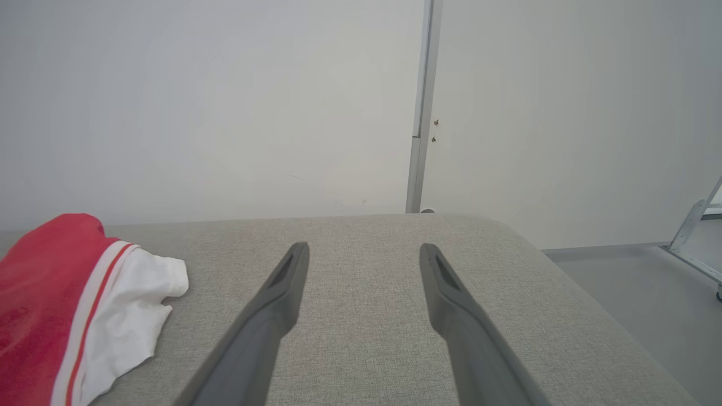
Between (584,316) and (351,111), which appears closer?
(584,316)

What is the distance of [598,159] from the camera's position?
2.424ft

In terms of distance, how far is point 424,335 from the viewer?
25.4cm

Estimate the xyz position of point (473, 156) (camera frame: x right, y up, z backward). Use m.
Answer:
(0.280, 0.112, -0.692)

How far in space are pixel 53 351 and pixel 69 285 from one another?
0.168 ft

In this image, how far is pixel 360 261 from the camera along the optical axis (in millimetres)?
345

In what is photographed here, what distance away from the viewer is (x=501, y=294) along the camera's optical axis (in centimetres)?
30.6

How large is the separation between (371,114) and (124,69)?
443mm

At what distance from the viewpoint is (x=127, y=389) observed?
201 mm

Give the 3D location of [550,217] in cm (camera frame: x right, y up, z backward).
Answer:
(54.5, -4.4, -79.7)

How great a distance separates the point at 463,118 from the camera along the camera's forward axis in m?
0.649

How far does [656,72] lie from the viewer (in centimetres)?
66.0

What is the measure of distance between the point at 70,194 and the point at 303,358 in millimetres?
631

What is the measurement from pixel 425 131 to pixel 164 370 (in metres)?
0.604

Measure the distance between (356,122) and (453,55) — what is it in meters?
0.252

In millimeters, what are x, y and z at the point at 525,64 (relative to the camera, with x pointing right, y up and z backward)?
(367, 307, -614)

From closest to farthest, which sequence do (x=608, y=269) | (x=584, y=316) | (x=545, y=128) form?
1. (x=584, y=316)
2. (x=545, y=128)
3. (x=608, y=269)

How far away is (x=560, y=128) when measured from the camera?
690mm

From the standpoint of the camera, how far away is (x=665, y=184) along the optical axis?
799 mm

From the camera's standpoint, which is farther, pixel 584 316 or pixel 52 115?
pixel 52 115

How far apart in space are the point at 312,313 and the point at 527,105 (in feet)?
2.210

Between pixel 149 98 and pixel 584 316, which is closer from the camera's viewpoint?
pixel 584 316

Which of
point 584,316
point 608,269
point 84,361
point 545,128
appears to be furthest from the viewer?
point 608,269
